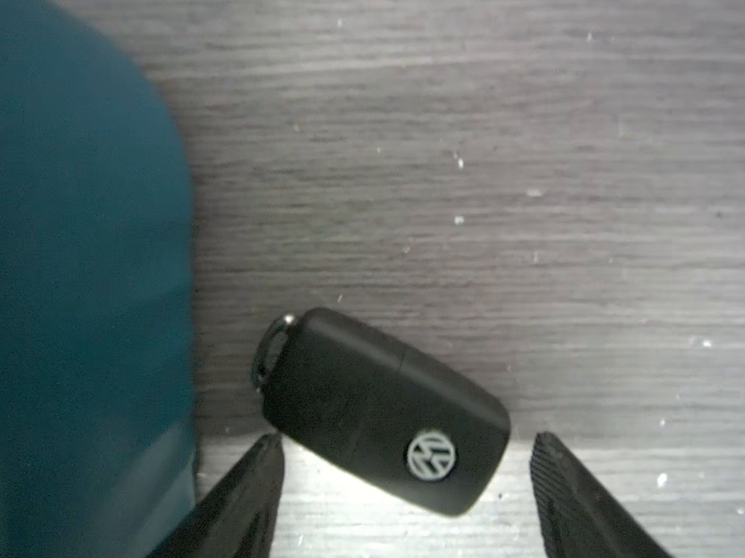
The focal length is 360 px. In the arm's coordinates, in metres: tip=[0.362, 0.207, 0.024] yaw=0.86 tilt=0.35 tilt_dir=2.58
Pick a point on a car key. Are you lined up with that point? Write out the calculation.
Car key: pixel (367, 401)
Where the gripper would land: (421, 449)
Gap right in the picture ~ -0.014 m
Gap up in the picture ~ 0.015 m
Picture right, in the arm's axes = (cos(yaw), sin(yaw)) = (cos(0.86), sin(0.86)) = (0.652, 0.758)
Picture up, in the arm's axes = (-sin(yaw), cos(yaw)) = (-0.758, 0.652)
Move = gap right * picture right + gap up * picture up = -0.014 * (0.652, 0.758) + 0.015 * (-0.758, 0.652) = (-0.020, -0.001) m
New position = tip + move = (0.362, 0.207) + (-0.020, -0.001) = (0.342, 0.206) m
Distance to move = sqrt((-0.020)**2 + (-0.001)**2) = 0.02002 m
Lined up (within 0.02 m)? 0.02002 >= 0.02, so no
